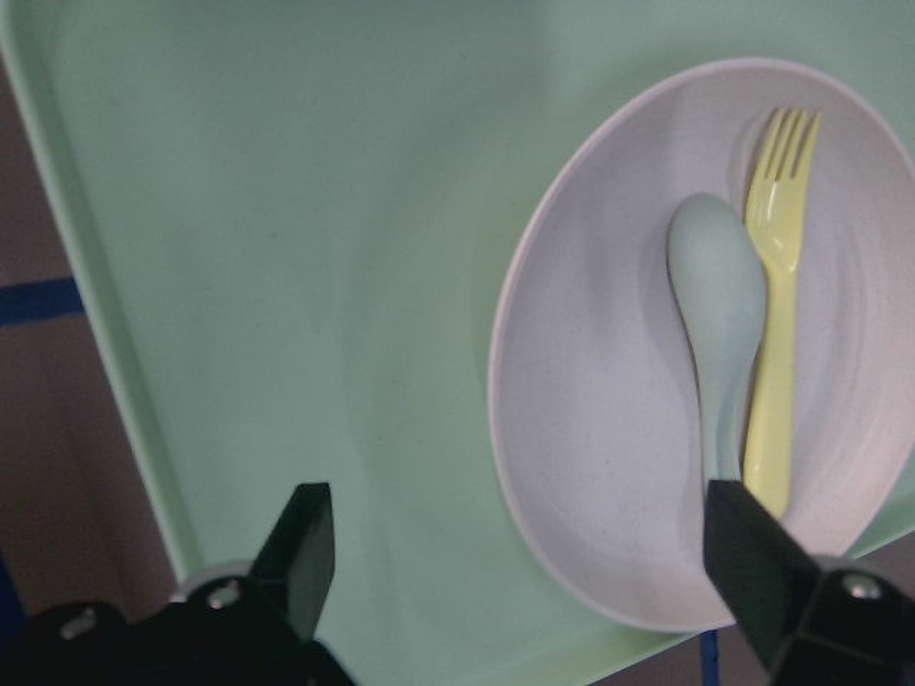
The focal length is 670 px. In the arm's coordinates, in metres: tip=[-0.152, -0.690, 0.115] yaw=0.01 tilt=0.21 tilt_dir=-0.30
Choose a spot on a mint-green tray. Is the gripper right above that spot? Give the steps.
Mint-green tray: pixel (296, 186)
Going straight down, the gripper lands at: (464, 396)
Gap right in the image ≈ -0.050 m
Gap up in the image ≈ 0.073 m
Image right, in the arm's axes = (cos(yaw), sin(yaw)) = (cos(0.01), sin(0.01)) = (1.000, 0.010)
Image up, in the arm's axes = (-sin(yaw), cos(yaw)) = (-0.010, 1.000)
Move = gap right × image right + gap up × image up = -0.050 × (1.000, 0.010) + 0.073 × (-0.010, 1.000) = (-0.051, 0.072) m
Goal = tip + move = (-0.152, -0.690) + (-0.051, 0.072) = (-0.203, -0.618) m
Distance to move = √((-0.051)² + 0.072²) = 0.088 m
Lined up (within 0.02 m)? 0.088 ≥ 0.02, so no
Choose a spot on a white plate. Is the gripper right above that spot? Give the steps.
White plate: pixel (592, 385)
Going straight down, the gripper lands at: (464, 396)
Gap right in the image ≈ 0.048 m
Gap up in the image ≈ 0.000 m
Image right, in the arm's axes = (cos(yaw), sin(yaw)) = (cos(0.01), sin(0.01)) = (1.000, 0.010)
Image up, in the arm's axes = (-sin(yaw), cos(yaw)) = (-0.010, 1.000)
Move = gap right × image right + gap up × image up = 0.048 × (1.000, 0.010) + 0.000 × (-0.010, 1.000) = (0.048, 0.000) m
Goal = tip + move = (-0.152, -0.690) + (0.048, 0.000) = (-0.104, -0.690) m
Distance to move = √(0.048² + 0.000²) = 0.048 m
Lined up (within 0.02 m)? 0.048 ≥ 0.02, so no
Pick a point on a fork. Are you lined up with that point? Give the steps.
Fork: pixel (774, 217)
Going straight down, the gripper lands at: (464, 396)
Gap right in the image ≈ 0.117 m
Gap up in the image ≈ 0.057 m
Image right, in the arm's axes = (cos(yaw), sin(yaw)) = (cos(0.01), sin(0.01)) = (1.000, 0.010)
Image up, in the arm's axes = (-sin(yaw), cos(yaw)) = (-0.010, 1.000)
Move = gap right × image right + gap up × image up = 0.117 × (1.000, 0.010) + 0.057 × (-0.010, 1.000) = (0.116, 0.058) m
Goal = tip + move = (-0.152, -0.690) + (0.116, 0.058) = (-0.036, -0.632) m
Distance to move = √(0.116² + 0.058²) = 0.130 m
Lined up (within 0.02 m)? 0.130 ≥ 0.02, so no
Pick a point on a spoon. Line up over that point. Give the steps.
Spoon: pixel (712, 263)
Going straight down, the gripper lands at: (464, 396)
Gap right in the image ≈ 0.088 m
Gap up in the image ≈ 0.043 m
Image right, in the arm's axes = (cos(yaw), sin(yaw)) = (cos(0.01), sin(0.01)) = (1.000, 0.010)
Image up, in the arm's axes = (-sin(yaw), cos(yaw)) = (-0.010, 1.000)
Move = gap right × image right + gap up × image up = 0.088 × (1.000, 0.010) + 0.043 × (-0.010, 1.000) = (0.088, 0.044) m
Goal = tip + move = (-0.152, -0.690) + (0.088, 0.044) = (-0.064, -0.646) m
Distance to move = √(0.088² + 0.044²) = 0.098 m
Already lined up (within 0.02 m)? 0.098 ≥ 0.02, so no
